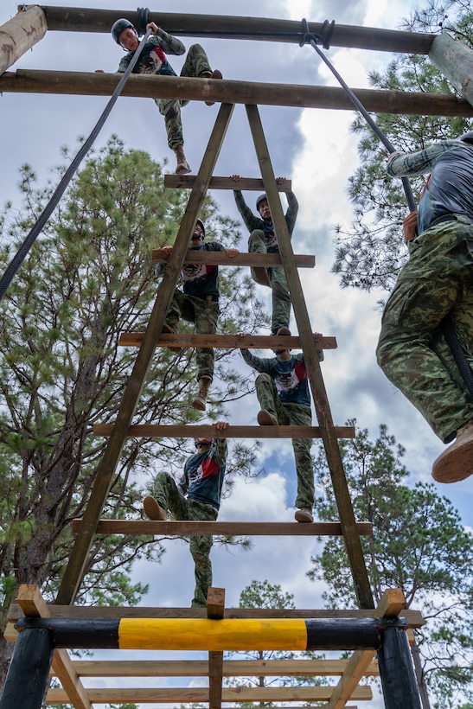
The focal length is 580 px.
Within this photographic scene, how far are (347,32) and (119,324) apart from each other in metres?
3.82

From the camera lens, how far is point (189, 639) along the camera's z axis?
7.13ft

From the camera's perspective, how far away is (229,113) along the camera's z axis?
4250 millimetres

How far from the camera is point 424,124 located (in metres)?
7.63

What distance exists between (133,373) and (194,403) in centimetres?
113

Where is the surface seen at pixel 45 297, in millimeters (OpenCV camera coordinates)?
(-2169, -643, 6547)

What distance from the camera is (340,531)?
2.94m

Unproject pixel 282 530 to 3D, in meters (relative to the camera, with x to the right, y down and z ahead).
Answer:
(0.23, 0.88, 2.88)

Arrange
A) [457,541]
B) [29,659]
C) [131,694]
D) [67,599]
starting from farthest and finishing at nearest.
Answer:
[457,541] → [131,694] → [67,599] → [29,659]

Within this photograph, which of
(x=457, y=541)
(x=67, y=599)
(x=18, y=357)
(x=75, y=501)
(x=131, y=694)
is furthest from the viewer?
(x=457, y=541)

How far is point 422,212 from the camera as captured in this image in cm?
249

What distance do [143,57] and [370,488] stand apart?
9690mm

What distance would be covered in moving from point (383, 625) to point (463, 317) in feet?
4.10

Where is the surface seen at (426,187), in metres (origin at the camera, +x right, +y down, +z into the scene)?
(0.85, -0.75, 2.58)

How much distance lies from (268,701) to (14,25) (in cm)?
457

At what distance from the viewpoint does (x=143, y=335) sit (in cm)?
346

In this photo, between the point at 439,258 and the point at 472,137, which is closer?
the point at 439,258

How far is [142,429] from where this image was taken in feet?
10.5

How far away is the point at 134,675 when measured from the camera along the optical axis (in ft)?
10.7

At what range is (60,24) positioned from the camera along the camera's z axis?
4312mm

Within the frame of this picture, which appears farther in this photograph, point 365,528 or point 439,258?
point 365,528

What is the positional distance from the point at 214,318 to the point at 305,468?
5.01ft
